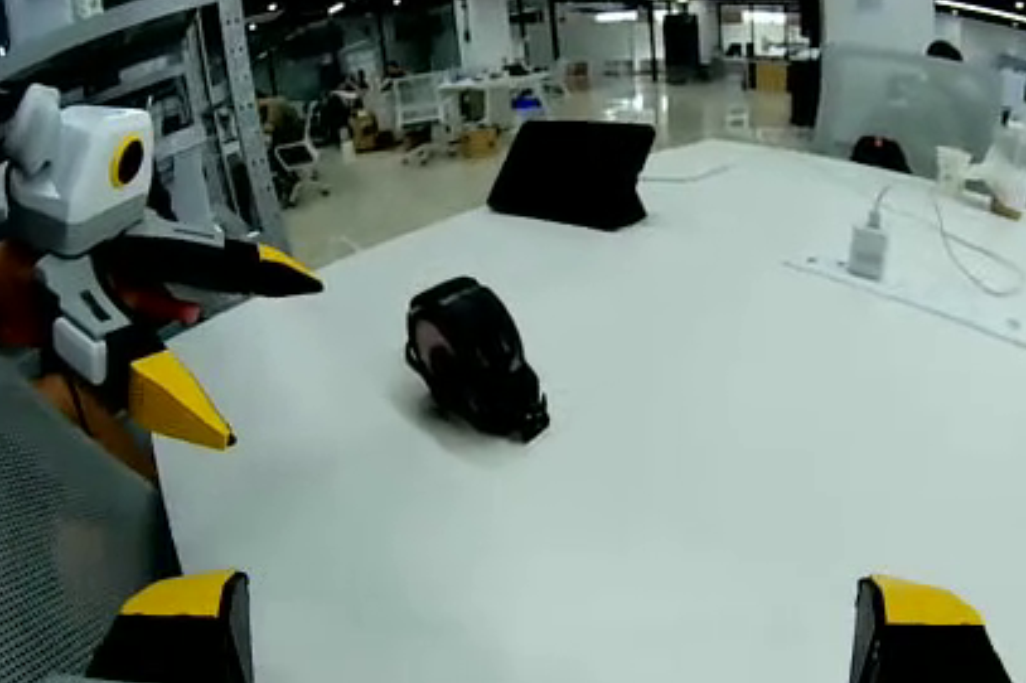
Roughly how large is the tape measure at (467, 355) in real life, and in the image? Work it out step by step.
Real span ≈ 10.3 cm
Edges: (434, 289), (508, 437)
Span in the image = sqrt((508 - 434)^2 + (437 - 289)^2) = 165 px
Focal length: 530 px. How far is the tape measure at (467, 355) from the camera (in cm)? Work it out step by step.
Distance from the camera = focal length * real span / span in the image = 530 * 10.3 / 165 = 33.1 cm
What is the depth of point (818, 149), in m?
1.122
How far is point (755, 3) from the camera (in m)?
4.947
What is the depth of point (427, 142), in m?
5.077
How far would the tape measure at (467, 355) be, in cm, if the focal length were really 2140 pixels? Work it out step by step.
Distance from the camera = focal length * real span / span in the image = 2140 * 10.3 / 165 = 133.6 cm
